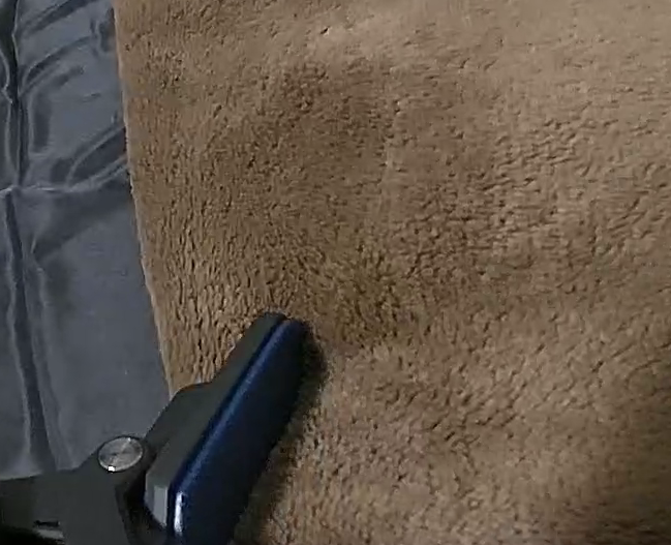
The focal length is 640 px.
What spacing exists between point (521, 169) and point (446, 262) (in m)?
0.02

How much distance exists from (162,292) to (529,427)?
0.234ft

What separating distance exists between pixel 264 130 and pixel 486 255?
54 mm

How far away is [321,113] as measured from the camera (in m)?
0.13

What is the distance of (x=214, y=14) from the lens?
15.0 cm

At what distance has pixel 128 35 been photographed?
0.15 meters

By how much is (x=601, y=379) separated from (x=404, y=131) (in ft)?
0.19

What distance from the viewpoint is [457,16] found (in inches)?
5.19

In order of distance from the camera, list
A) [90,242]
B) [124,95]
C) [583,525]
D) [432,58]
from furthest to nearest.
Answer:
[90,242], [124,95], [432,58], [583,525]

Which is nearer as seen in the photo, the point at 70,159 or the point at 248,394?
the point at 248,394

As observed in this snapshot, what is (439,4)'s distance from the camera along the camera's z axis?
135mm

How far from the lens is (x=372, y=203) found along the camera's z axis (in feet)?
0.38

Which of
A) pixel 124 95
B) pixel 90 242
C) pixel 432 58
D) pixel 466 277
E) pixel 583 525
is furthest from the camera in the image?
pixel 90 242

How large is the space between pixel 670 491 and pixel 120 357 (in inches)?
4.98

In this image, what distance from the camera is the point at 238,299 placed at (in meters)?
0.12

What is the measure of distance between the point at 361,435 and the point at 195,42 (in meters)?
0.10

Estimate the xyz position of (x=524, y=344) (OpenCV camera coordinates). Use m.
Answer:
(0.030, 0.012, 0.099)

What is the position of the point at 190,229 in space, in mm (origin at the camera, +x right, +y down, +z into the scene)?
(-29, -8, 125)

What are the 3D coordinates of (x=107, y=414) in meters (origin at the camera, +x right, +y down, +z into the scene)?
(-0.058, 0.036, 0.148)

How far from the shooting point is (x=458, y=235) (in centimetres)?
10.9

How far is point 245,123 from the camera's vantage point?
13.2 cm

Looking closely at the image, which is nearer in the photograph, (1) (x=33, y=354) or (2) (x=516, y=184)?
(2) (x=516, y=184)

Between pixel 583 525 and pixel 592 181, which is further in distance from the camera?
pixel 592 181
